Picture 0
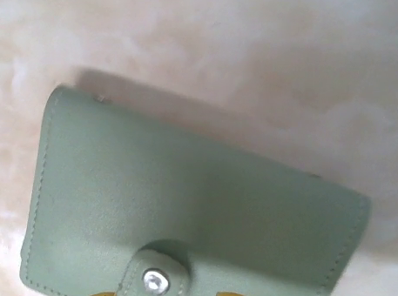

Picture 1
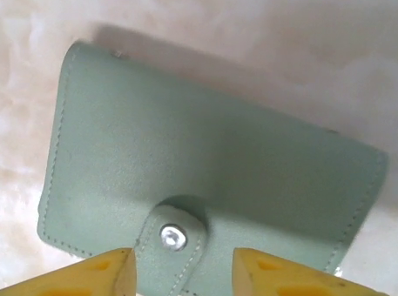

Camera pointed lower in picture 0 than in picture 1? No
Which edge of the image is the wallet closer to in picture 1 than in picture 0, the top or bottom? Top
